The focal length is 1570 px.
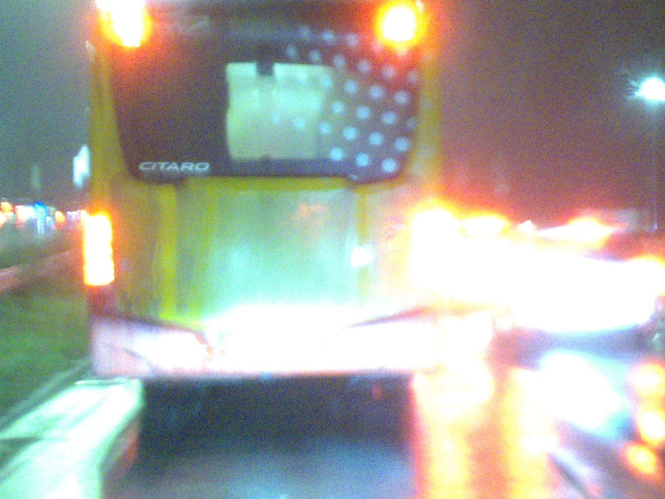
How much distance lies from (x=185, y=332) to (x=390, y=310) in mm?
1409

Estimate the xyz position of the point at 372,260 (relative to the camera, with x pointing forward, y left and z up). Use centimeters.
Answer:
(1077, -27, -7)

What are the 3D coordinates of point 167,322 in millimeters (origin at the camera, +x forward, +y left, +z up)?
(10793, 1133, -500)

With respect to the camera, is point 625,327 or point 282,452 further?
point 625,327

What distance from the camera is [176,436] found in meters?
10.9

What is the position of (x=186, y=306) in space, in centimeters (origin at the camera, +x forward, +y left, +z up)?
(1075, 100, -39)

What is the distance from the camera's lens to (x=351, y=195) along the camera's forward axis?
10.8 meters

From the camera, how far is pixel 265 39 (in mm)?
10767

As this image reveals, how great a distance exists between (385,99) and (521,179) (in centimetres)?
4936

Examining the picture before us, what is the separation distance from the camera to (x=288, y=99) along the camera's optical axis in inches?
423

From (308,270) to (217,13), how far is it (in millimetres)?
1859

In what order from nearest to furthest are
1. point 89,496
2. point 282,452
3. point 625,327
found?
point 89,496 < point 282,452 < point 625,327

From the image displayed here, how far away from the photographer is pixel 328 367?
35.4 feet

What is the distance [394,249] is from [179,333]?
5.19 ft

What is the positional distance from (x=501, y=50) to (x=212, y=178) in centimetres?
4836

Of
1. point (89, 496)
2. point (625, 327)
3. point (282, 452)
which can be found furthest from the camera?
point (625, 327)

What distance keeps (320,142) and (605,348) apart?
799 centimetres

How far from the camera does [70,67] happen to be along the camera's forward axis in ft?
34.7

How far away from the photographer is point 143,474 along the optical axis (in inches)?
418

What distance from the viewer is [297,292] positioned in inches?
423

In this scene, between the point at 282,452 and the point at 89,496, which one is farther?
the point at 282,452

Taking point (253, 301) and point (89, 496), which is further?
point (253, 301)

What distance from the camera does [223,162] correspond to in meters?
10.7
